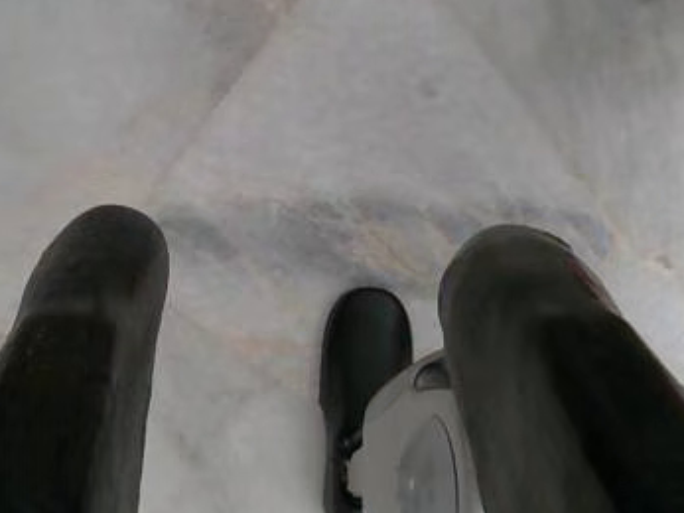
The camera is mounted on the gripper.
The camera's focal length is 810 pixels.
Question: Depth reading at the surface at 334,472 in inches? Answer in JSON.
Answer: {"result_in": 24.4}

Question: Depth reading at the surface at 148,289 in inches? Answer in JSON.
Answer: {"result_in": 3.5}

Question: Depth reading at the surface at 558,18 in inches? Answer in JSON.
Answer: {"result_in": 26.8}

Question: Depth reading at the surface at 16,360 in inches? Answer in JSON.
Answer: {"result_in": 2.6}

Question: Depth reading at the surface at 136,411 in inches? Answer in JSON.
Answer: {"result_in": 3.3}

